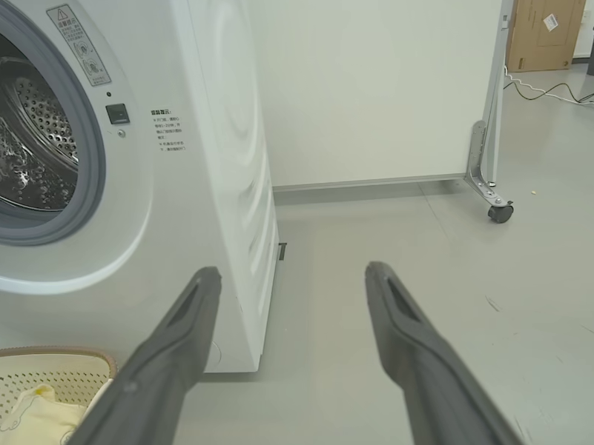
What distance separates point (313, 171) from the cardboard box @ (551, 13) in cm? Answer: 260.5
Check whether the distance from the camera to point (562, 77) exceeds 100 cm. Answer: yes
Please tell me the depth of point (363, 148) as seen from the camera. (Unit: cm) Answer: 109.4
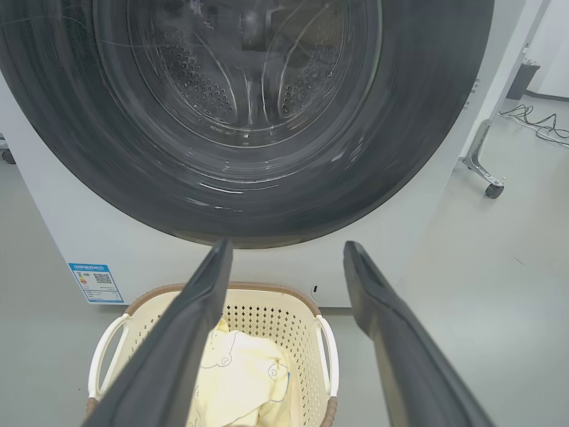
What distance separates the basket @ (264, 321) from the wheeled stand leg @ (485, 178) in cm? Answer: 102.1
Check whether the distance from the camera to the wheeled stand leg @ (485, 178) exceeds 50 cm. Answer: yes
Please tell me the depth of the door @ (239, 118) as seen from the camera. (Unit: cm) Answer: 39.1
